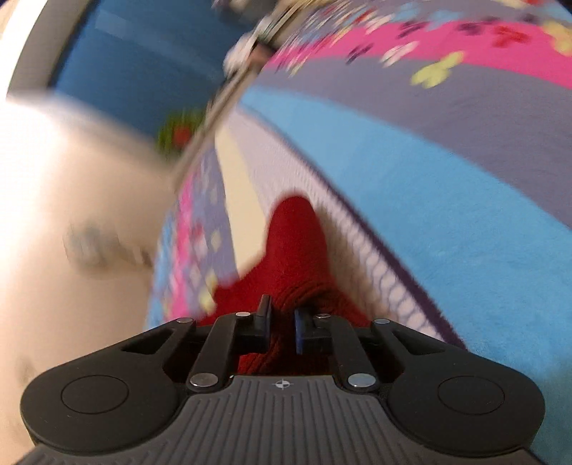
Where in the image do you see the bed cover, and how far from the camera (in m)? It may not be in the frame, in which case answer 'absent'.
(411,172), 0.22 m
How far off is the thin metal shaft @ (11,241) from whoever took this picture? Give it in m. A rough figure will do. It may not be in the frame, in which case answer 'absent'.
absent
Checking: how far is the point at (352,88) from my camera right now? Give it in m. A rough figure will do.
0.37 m.
